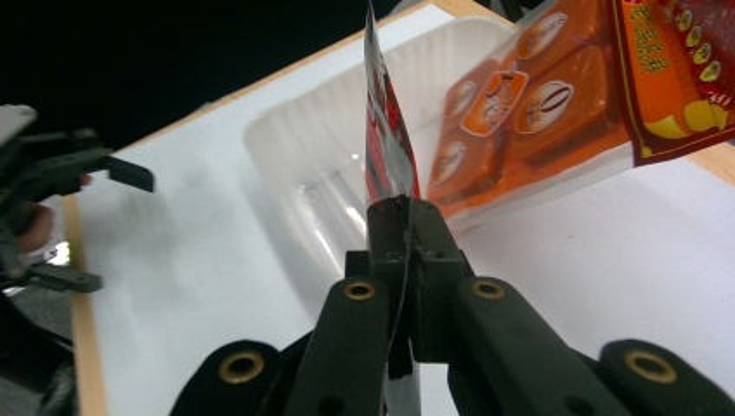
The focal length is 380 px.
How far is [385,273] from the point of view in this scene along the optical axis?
8.2 cm

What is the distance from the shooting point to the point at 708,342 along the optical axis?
0.800 feet

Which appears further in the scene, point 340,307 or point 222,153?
point 222,153

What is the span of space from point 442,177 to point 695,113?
0.484 feet

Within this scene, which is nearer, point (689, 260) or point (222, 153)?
point (689, 260)

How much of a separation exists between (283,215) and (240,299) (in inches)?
3.27

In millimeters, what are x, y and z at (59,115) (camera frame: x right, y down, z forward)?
(-896, -270, 1091)

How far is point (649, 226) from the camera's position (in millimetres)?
292

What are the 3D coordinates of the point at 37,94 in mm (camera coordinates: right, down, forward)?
(-897, -308, 1019)

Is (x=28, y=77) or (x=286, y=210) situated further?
(x=28, y=77)

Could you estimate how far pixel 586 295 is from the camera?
10.66 inches

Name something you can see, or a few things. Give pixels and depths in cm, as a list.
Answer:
- orange packet (555, 104): 21.3 cm

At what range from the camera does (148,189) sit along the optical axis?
33.5 centimetres

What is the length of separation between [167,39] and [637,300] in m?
1.270

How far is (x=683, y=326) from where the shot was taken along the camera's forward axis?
0.822 feet

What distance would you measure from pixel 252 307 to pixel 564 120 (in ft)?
0.852

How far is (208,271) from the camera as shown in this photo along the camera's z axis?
1.090ft

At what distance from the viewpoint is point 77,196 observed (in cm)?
40.8
